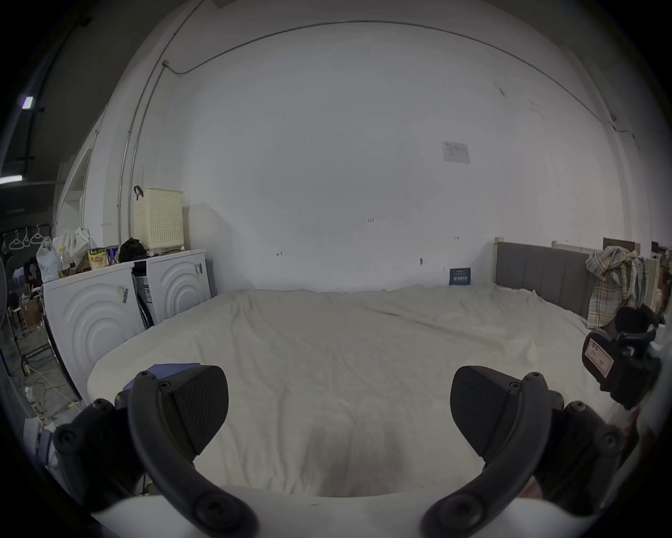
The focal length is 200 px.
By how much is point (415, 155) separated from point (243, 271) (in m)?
1.51

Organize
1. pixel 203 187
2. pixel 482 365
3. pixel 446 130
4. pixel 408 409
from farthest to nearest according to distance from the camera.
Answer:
pixel 203 187 → pixel 446 130 → pixel 482 365 → pixel 408 409

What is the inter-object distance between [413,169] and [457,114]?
2.231 ft

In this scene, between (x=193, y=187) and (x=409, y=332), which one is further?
(x=193, y=187)

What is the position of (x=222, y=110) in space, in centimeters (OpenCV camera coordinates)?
(-102.7, -143.0, 121.2)

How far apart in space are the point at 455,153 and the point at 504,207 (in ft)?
1.83

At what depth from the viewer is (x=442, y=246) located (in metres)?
1.24

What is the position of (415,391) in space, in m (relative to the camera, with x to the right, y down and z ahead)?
(0.188, 0.288, 0.394)

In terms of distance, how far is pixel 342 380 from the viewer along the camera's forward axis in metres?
0.46

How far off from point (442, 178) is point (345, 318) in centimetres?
112.9

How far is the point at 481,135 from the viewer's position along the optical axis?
1.04 meters

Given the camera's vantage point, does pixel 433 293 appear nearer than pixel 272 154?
Yes

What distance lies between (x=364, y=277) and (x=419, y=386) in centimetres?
94.8

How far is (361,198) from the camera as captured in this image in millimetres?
1248

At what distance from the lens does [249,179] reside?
1.30 m

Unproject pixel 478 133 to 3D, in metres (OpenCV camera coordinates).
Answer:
(1.096, -1.056, 1.041)

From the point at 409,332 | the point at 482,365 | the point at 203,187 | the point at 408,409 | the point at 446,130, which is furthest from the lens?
the point at 203,187

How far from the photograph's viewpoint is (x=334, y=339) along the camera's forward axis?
662 mm

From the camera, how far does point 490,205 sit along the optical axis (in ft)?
3.72

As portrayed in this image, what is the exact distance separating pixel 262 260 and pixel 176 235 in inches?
29.95

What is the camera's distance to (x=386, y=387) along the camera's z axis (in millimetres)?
419

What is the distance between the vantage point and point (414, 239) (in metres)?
1.25

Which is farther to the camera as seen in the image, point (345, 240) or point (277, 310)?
point (345, 240)
